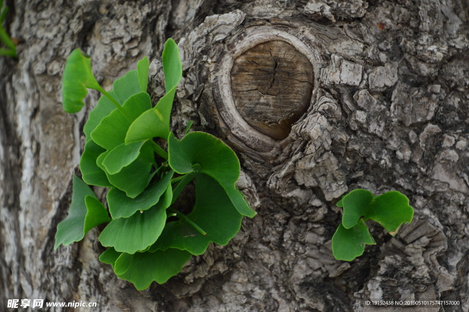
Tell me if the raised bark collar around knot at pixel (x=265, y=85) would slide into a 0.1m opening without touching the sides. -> Yes
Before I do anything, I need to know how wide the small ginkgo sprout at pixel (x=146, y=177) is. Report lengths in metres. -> The width of the small ginkgo sprout at pixel (x=146, y=177) is 0.125m.
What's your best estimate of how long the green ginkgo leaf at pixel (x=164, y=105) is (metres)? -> In the real world, the longest dimension of the green ginkgo leaf at pixel (x=164, y=105) is about 0.061m.
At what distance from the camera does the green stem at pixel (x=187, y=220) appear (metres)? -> Measured from the camera, the green stem at pixel (x=187, y=220) is 0.255m away.
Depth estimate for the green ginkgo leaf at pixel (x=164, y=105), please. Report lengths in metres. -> The green ginkgo leaf at pixel (x=164, y=105) has a depth from the camera of 0.218m.
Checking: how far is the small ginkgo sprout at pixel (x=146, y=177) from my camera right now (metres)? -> Along the camera's viewing axis, the small ginkgo sprout at pixel (x=146, y=177) is 0.247m out.
